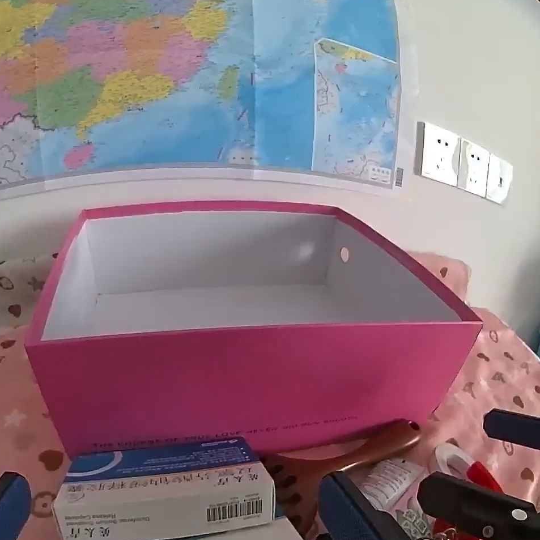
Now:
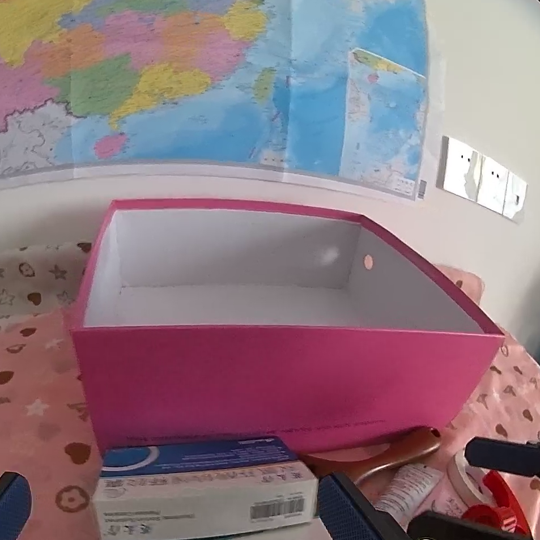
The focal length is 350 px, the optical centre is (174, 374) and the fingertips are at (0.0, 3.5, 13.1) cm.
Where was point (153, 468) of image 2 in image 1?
[113, 473]
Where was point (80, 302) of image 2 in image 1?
[38, 316]
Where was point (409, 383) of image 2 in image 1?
[387, 377]
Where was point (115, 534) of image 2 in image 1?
[77, 536]
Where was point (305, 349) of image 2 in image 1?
[275, 349]
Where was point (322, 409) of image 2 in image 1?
[292, 410]
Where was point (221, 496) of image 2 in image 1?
[177, 498]
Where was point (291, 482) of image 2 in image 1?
[248, 484]
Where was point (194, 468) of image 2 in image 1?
[152, 472]
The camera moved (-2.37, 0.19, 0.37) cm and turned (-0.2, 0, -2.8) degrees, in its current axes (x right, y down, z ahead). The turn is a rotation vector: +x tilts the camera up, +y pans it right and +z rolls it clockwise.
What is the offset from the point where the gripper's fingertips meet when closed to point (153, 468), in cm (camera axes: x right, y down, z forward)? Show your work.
Same point in image 1: (113, 473)
Lens distortion: small
Corrected for the turn = (113, 473) rotated by (0.2, 0, 2.8) degrees = (108, 469)
Disparity in x = 108 − 153 = -45 px
Pixels from centre = 108 − 174 = -66 px
Depth = (focal length × move right − pixels from centre × move ahead) / disparity = (350 × (-2.37) − (-66) × 0.37) / (-45) = (-829.5 − (-24.42)) / (-45) = -805.08 / (-45) = 17.9 cm
Right of the camera ≈ -1.1 cm
Down from the camera ≈ 5.0 cm
From the fingertips = (right, down, depth) − fingertips = (-1.1, 5.0, 17.9) − (0.0, 3.5, 13.1) = (-1.1, 1.5, 4.8) cm
Would closing now pinch that exact spot? no
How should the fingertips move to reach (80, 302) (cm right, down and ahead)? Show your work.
Same point in image 1: (38, 316)
Lens distortion: too large to triangulate
Depth ≈ 17.1 cm
Right of the camera ≈ -4.8 cm
Down from the camera ≈ -3.7 cm
From the fingertips = (right, down, depth) − fingertips = (-4.8, -3.7, 17.1) − (0.0, 3.5, 13.1) = (-4.8, -7.2, 4.0) cm
Would closing now pinch that exact spot? no
